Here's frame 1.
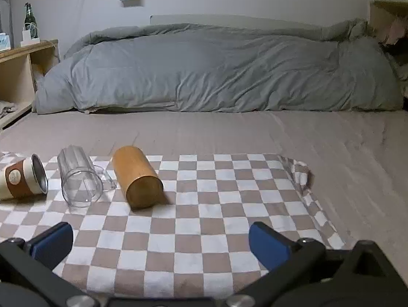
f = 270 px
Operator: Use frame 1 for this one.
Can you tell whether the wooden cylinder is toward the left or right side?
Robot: left
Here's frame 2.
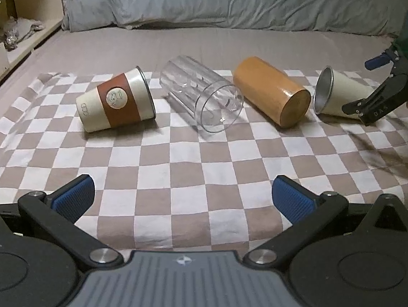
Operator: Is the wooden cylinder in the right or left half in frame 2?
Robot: right
